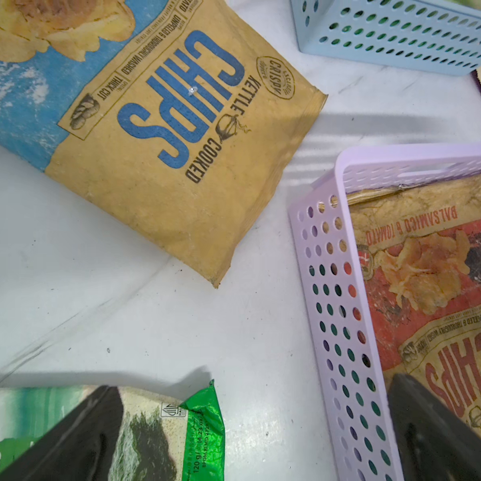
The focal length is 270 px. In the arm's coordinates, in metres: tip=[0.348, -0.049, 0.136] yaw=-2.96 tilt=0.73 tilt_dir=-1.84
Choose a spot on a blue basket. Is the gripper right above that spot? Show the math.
Blue basket: pixel (433, 35)
Spot straight below the gripper: (182, 339)
Gap right in the picture ≈ 0.234 m
Gap up in the picture ≈ 0.272 m
Picture right, in the arm's axes = (cos(yaw), sin(yaw)) = (cos(-2.96), sin(-2.96)) = (-0.984, -0.181)
Picture up, in the arm's axes = (-sin(yaw), cos(yaw)) = (0.181, -0.984)
Move = gap right * picture right + gap up * picture up = 0.234 * (-0.984, -0.181) + 0.272 * (0.181, -0.984) = (-0.181, -0.310) m
Goal = tip + move = (0.348, -0.049) + (-0.181, -0.310) = (0.167, -0.359) m
Length of the move = sqrt((-0.181)^2 + (-0.310)^2) = 0.359 m
Lined up (within 0.02 m)? 0.359 >= 0.02, so no
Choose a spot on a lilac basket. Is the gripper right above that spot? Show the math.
Lilac basket: pixel (368, 167)
Spot straight below the gripper: (182, 339)
Gap right in the picture ≈ 0.115 m
Gap up in the picture ≈ 0.114 m
Picture right, in the arm's axes = (cos(yaw), sin(yaw)) = (cos(-2.96), sin(-2.96)) = (-0.984, -0.181)
Picture up, in the arm's axes = (-sin(yaw), cos(yaw)) = (0.181, -0.984)
Move = gap right * picture right + gap up * picture up = 0.115 * (-0.984, -0.181) + 0.114 * (0.181, -0.984) = (-0.093, -0.133) m
Goal = tip + move = (0.348, -0.049) + (-0.093, -0.133) = (0.255, -0.182) m
Length of the move = sqrt((-0.093)^2 + (-0.133)^2) = 0.162 m
Lined up (within 0.02 m)? 0.162 >= 0.02, so no
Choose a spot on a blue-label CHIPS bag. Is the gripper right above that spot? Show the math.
Blue-label CHIPS bag: pixel (144, 97)
Spot straight below the gripper: (182, 339)
Gap right in the picture ≈ -0.036 m
Gap up in the picture ≈ 0.163 m
Picture right, in the arm's axes = (cos(yaw), sin(yaw)) = (cos(-2.96), sin(-2.96)) = (-0.984, -0.181)
Picture up, in the arm's axes = (-sin(yaw), cos(yaw)) = (0.181, -0.984)
Move = gap right * picture right + gap up * picture up = -0.036 * (-0.984, -0.181) + 0.163 * (0.181, -0.984) = (0.065, -0.154) m
Goal = tip + move = (0.348, -0.049) + (0.065, -0.154) = (0.413, -0.203) m
Length of the move = sqrt(0.065^2 + (-0.154)^2) = 0.167 m
Lined up (within 0.02 m)? 0.167 >= 0.02, so no
